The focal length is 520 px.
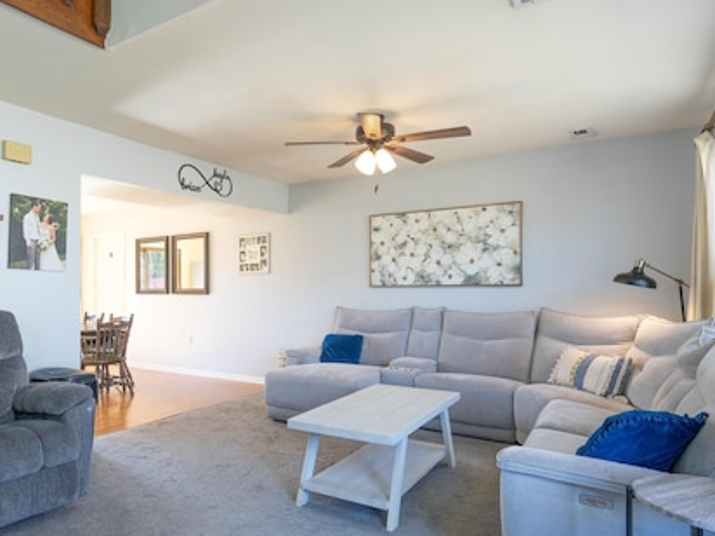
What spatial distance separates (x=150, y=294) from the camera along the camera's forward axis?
7002 mm

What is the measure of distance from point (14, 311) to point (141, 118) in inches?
64.3

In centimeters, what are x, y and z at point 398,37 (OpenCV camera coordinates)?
(18, -113, 263)

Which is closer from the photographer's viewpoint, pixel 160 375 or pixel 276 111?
pixel 276 111

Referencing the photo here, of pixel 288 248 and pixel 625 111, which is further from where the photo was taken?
pixel 288 248

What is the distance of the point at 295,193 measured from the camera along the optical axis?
6165 millimetres

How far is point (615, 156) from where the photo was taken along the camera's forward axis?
4.83 m

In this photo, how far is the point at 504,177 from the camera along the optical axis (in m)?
5.18

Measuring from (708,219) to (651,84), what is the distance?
104cm

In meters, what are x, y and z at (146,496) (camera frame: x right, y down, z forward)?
(-1.18, 1.27, 2.70)

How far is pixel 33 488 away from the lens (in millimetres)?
2265

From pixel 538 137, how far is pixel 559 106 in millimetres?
802

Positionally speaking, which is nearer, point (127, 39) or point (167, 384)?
point (127, 39)

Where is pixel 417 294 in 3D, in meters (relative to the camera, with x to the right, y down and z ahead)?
(0.58, 0.27, 5.51)

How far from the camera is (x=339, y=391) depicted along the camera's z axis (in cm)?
424

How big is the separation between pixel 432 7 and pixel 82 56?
182 centimetres

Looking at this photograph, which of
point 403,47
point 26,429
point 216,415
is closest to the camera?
point 26,429

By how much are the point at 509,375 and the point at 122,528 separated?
3296mm

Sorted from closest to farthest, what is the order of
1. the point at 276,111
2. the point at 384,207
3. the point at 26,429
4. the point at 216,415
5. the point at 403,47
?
1. the point at 26,429
2. the point at 403,47
3. the point at 276,111
4. the point at 216,415
5. the point at 384,207

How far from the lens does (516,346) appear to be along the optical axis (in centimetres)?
465

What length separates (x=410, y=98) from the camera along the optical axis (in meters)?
3.46

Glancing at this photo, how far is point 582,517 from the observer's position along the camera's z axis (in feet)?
6.34

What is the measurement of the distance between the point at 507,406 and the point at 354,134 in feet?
7.87
